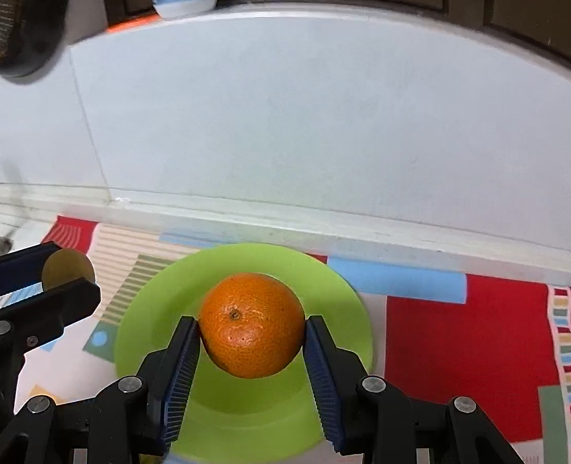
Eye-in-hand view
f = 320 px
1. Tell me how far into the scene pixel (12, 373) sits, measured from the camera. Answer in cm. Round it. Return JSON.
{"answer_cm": 6}
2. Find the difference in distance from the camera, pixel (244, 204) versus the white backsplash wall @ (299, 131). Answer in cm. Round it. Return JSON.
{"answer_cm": 6}
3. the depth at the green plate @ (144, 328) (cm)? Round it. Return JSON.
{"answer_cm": 25}
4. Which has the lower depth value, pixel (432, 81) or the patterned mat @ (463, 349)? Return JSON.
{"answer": "pixel (432, 81)"}
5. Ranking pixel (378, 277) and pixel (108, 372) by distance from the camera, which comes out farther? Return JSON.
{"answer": "pixel (378, 277)"}
